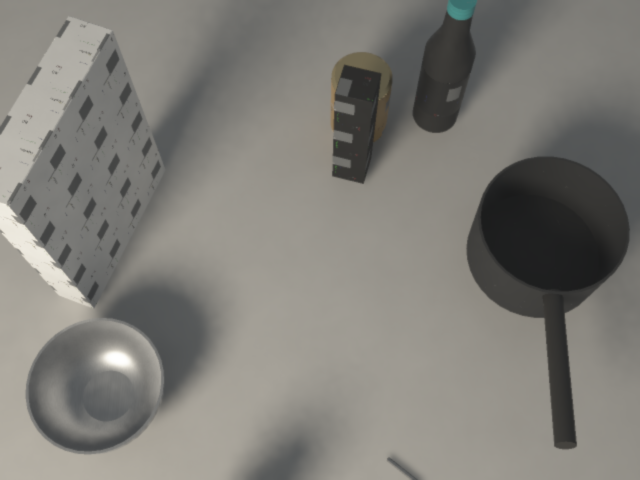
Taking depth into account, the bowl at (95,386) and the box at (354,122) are 16.7 inches apart.
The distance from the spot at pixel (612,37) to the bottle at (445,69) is 13.1 inches.
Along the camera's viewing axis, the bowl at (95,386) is 36.6 inches out.
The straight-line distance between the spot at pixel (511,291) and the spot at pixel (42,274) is 20.8 inches.
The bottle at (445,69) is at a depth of 36.8 inches.
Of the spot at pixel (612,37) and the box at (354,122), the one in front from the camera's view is the box at (354,122).
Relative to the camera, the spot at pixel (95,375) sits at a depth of 36.8 inches.
